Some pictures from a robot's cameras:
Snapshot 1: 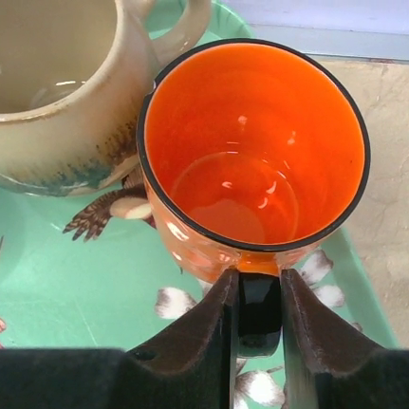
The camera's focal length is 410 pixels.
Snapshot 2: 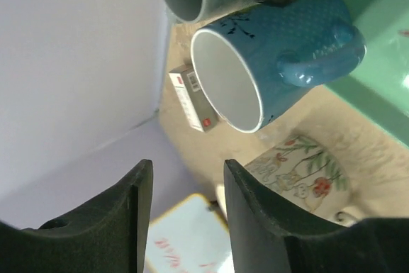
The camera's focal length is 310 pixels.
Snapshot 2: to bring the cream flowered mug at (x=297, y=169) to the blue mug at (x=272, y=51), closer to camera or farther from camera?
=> closer
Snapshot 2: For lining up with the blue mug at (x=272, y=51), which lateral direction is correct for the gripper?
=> right
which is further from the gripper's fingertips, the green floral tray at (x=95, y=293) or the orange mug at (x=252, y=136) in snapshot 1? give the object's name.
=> green floral tray
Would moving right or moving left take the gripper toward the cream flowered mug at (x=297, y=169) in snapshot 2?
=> right
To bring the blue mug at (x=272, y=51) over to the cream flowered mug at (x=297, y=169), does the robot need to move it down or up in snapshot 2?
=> down
